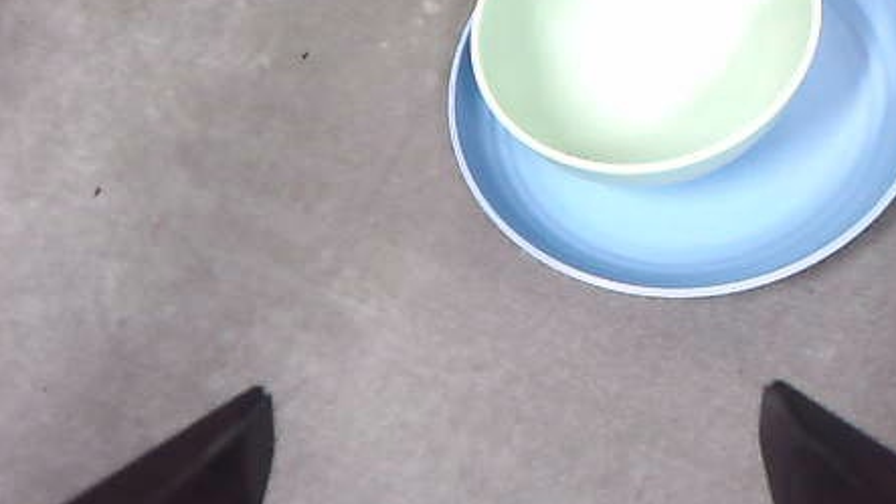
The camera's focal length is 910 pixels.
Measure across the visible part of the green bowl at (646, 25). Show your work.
Physical size ≈ 13.6 cm
Edge pixels: (472, 31), (820, 31)
Size in the image = 820 − 472 = 348 px
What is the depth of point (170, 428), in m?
0.391
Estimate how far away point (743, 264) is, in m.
0.357
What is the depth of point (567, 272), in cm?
36.7
